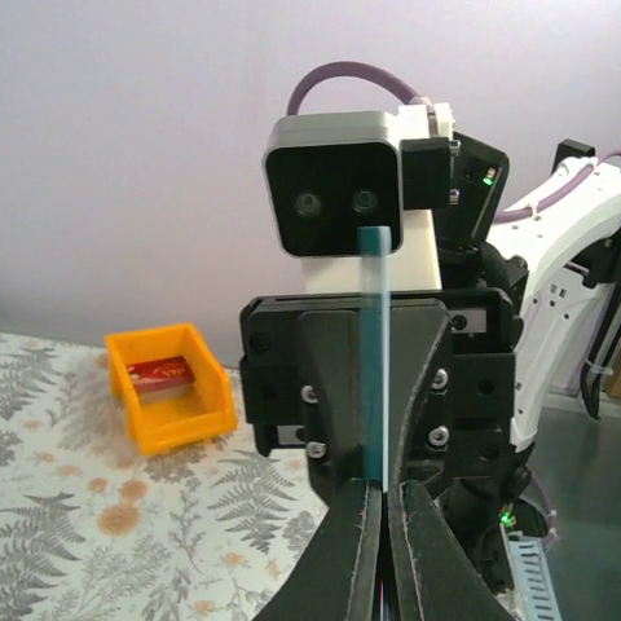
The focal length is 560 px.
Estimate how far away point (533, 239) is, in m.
0.39
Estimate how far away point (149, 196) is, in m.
0.80
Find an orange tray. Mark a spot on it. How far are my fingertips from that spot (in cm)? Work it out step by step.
Where the fingertips would meet: pixel (385, 511), depth ≈ 9.5 cm
Orange tray: pixel (192, 417), depth ≈ 74.0 cm
Ahead = object depth − fingertip depth = 74.0 − 9.5 = 64.5 cm
Right of the fingertips ≈ -24.4 cm
Down from the fingertips ≈ 10.9 cm
Straight-line distance = √(ahead² + right² + down²) = √(64.5² + (-24.4)² + 10.9²) = 69.8 cm
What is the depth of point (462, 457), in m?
0.21
